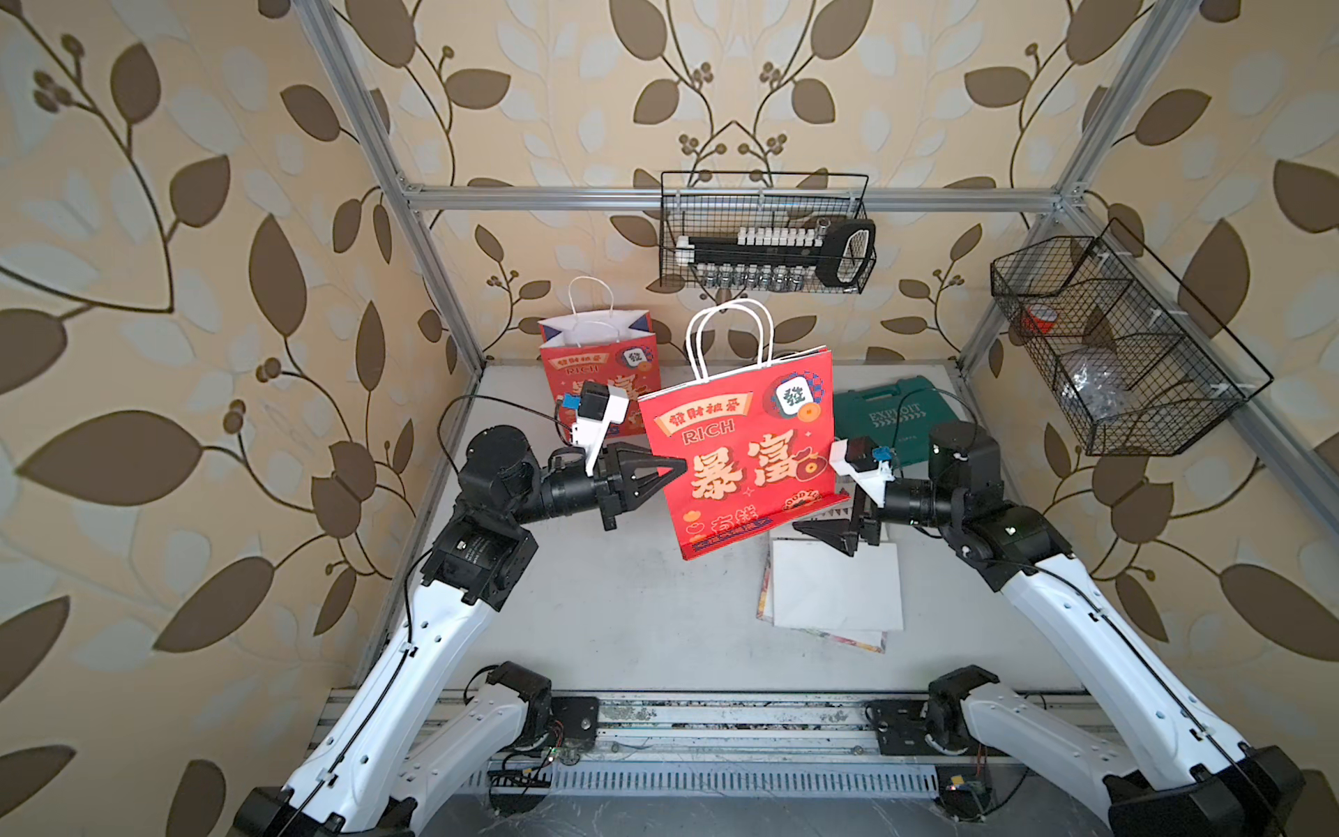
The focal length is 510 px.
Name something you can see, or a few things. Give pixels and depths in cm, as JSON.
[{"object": "floral painted paper bag", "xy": [873, 640], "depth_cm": 83.0}, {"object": "clear plastic bag", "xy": [1095, 389], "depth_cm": 71.3}, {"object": "black socket set holder", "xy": [842, 253], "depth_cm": 85.3}, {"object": "aluminium base rail", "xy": [851, 743], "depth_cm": 74.6}]
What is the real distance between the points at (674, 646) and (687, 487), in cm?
38.1
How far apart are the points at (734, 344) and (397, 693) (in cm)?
96.8
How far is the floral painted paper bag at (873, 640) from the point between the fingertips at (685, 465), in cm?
50.0
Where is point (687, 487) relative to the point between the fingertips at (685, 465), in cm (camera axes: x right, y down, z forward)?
0.2, 2.6, 1.2
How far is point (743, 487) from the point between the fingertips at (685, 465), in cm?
8.4
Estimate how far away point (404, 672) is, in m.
0.428
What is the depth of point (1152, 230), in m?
0.778
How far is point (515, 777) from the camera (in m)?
0.740
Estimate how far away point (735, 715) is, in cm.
76.7
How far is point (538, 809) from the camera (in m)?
0.693
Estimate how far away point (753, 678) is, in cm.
82.4
